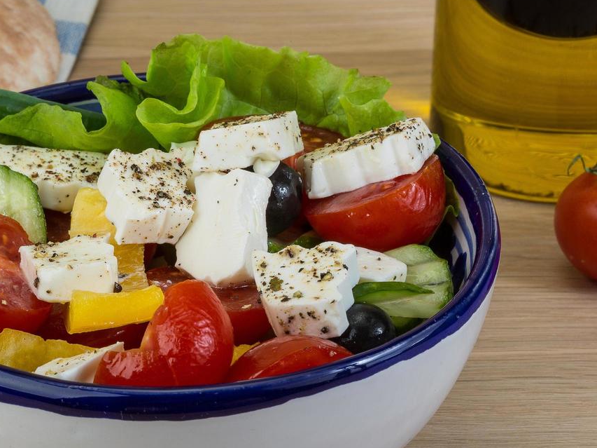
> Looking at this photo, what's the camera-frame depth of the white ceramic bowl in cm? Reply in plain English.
The depth of the white ceramic bowl is 34.8 cm.
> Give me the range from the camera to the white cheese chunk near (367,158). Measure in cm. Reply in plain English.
Measured from the camera, the white cheese chunk near (367,158) is 42.2 cm away.
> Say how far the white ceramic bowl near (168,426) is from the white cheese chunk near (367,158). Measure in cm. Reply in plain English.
The actual distance between the white ceramic bowl near (168,426) and the white cheese chunk near (367,158) is close to 10.9 cm.
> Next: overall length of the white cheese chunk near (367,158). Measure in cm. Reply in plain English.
Measured end to end, the white cheese chunk near (367,158) is approximately 3.5 cm.
